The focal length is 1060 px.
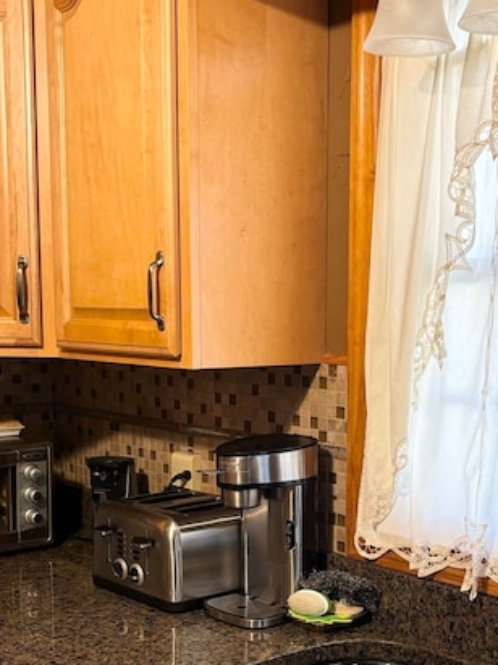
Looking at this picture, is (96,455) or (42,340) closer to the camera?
(42,340)

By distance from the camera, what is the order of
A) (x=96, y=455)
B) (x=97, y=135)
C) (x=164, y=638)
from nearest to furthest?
(x=164, y=638) → (x=97, y=135) → (x=96, y=455)

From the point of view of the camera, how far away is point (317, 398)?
6.81ft

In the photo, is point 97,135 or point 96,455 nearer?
point 97,135

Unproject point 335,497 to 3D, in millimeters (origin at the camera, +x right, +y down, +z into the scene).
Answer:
(168, 320, 2027)

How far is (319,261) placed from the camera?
2091 millimetres

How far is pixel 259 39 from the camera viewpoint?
200 centimetres

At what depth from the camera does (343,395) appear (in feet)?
6.64

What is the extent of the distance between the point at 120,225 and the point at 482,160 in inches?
28.3

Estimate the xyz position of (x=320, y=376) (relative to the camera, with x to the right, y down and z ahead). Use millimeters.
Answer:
(141, 87, 2074)

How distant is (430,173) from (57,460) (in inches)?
59.8

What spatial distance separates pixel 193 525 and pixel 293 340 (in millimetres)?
403

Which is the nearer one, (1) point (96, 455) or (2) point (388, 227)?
(2) point (388, 227)

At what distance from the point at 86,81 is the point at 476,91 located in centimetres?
83

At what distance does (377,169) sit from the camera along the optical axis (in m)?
1.90

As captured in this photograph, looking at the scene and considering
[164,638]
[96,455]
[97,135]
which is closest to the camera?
[164,638]

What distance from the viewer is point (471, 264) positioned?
1736 mm

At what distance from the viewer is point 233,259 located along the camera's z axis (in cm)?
197

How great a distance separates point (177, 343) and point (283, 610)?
0.53m

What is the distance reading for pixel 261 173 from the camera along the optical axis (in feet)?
6.60

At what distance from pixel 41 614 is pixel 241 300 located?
702 millimetres

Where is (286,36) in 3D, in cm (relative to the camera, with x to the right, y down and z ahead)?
(7, -54, 204)

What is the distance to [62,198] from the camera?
226 centimetres
